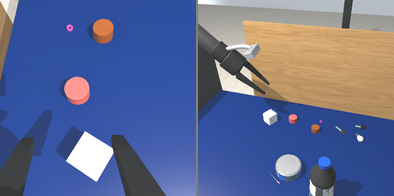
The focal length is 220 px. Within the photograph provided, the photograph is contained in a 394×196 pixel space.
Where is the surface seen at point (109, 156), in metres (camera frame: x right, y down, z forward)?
(0.013, 0.068, 0.258)

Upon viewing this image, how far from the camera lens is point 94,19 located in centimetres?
37.7

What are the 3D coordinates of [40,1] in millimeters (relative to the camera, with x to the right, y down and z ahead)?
(-105, -173, 393)

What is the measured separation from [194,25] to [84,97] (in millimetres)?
218

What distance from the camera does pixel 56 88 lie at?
33.3cm

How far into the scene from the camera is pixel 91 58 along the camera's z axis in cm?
35.1

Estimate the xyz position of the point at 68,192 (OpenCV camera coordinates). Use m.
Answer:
(-0.038, 0.122, 0.282)

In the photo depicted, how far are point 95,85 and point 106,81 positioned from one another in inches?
0.70

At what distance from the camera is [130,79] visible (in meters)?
0.337

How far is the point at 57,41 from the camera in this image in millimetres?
363

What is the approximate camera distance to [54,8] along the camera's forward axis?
0.387 m

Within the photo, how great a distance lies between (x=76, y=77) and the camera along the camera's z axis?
1.037 ft

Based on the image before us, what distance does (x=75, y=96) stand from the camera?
30.6 centimetres

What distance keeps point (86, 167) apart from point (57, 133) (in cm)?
7.7

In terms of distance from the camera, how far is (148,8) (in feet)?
1.257
